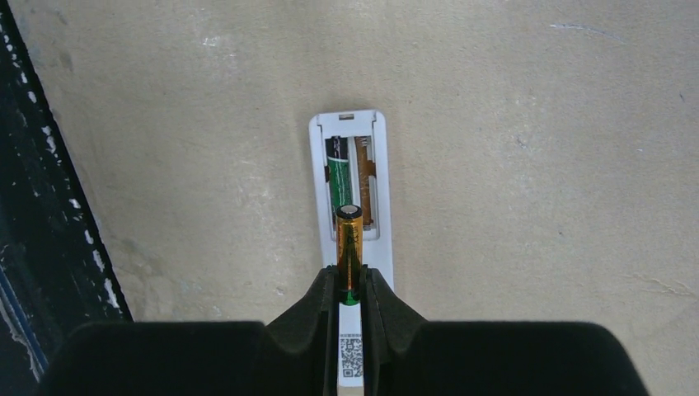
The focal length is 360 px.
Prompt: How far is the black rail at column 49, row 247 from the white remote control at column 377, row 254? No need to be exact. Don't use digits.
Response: One hundred eighty-nine millimetres.

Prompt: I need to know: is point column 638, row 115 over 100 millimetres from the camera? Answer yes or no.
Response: Yes.

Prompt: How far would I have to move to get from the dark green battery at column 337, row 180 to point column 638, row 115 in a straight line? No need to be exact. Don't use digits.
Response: One hundred fifty-one millimetres.

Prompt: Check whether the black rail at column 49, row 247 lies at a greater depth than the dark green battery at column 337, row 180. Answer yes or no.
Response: Yes.

